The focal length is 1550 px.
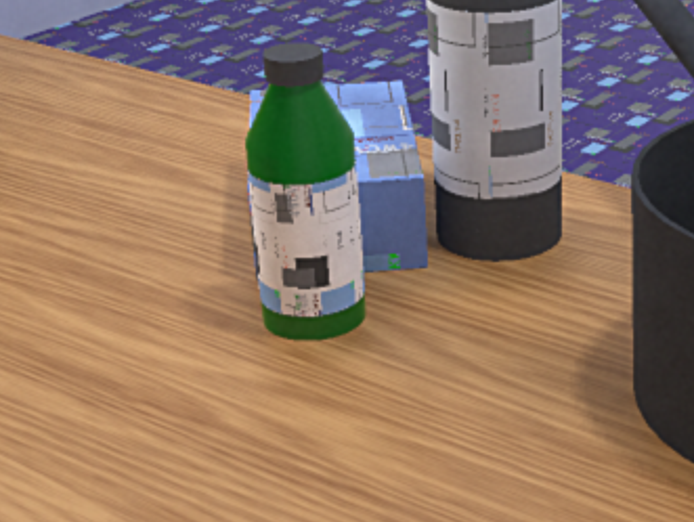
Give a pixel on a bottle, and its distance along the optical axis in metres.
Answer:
(305, 202), 0.794 metres

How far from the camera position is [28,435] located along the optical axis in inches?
30.12

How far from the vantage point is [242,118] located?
1.14 meters

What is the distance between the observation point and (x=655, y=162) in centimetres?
75.2

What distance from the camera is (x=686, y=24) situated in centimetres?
85.8

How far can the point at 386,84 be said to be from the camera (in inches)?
39.83

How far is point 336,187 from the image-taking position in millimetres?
797

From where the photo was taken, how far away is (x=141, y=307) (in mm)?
878

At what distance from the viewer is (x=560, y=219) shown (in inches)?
36.09
